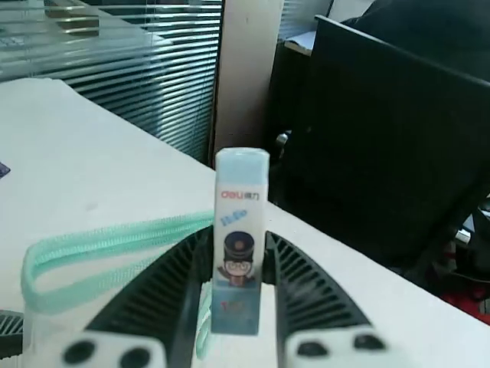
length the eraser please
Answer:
6.9 centimeters
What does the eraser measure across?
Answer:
1.8 centimeters
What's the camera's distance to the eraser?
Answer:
12.3 centimeters
